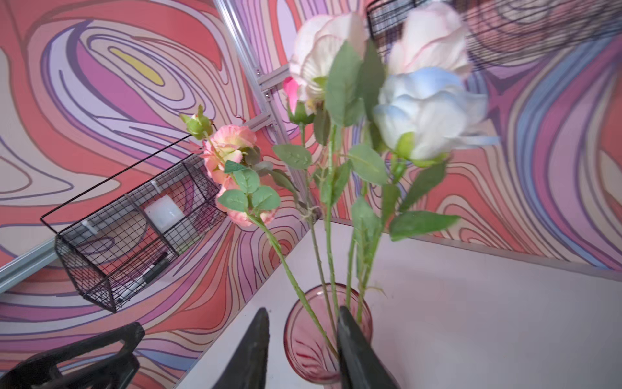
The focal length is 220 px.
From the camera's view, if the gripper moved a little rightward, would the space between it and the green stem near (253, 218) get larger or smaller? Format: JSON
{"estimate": "larger"}

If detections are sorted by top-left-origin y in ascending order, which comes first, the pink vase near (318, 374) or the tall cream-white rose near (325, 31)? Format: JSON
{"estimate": "the tall cream-white rose"}

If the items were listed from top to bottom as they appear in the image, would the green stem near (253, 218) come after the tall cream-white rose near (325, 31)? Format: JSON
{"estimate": "yes"}

